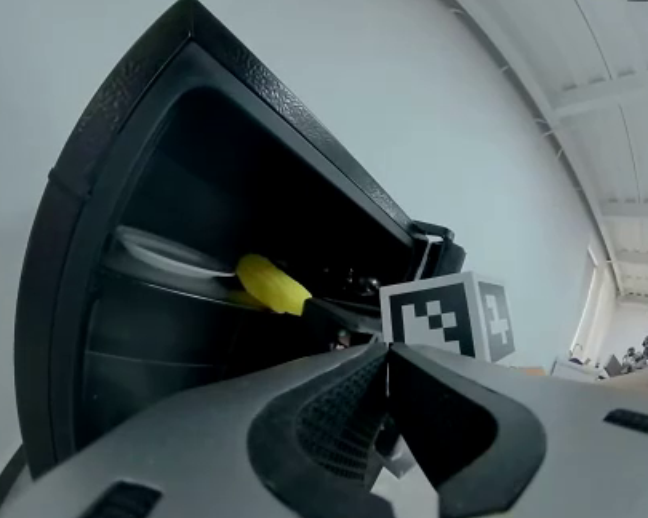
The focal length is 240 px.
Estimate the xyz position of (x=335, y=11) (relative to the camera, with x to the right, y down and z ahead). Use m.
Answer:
(-0.023, -1.087, 0.763)

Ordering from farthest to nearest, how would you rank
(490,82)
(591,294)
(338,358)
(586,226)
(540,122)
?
1. (591,294)
2. (586,226)
3. (540,122)
4. (490,82)
5. (338,358)

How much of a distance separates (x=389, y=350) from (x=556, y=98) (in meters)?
2.40

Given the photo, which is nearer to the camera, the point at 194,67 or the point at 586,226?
the point at 194,67

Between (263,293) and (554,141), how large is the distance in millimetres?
2644

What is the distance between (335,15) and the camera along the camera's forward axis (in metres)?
0.77

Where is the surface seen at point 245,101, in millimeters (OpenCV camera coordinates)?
(-51, -90, 127)

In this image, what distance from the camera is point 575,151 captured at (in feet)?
4.37

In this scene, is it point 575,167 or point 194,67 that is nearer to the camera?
point 194,67

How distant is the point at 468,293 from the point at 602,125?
2.63m

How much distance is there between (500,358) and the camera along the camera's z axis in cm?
12.3

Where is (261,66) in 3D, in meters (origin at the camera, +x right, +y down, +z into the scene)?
(-0.044, -0.114, 0.122)

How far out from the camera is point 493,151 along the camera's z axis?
1156 mm

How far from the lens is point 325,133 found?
0.17 meters

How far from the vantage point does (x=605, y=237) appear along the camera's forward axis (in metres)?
1.92

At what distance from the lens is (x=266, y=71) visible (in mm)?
125

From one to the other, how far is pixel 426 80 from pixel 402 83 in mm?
172

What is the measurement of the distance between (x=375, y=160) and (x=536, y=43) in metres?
1.63

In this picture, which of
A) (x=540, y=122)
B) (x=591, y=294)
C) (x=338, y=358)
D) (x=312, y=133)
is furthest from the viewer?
(x=591, y=294)

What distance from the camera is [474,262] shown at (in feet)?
3.95

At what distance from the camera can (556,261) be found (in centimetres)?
161.2

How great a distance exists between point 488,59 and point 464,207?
3.837ft

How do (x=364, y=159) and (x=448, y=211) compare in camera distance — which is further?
(x=448, y=211)
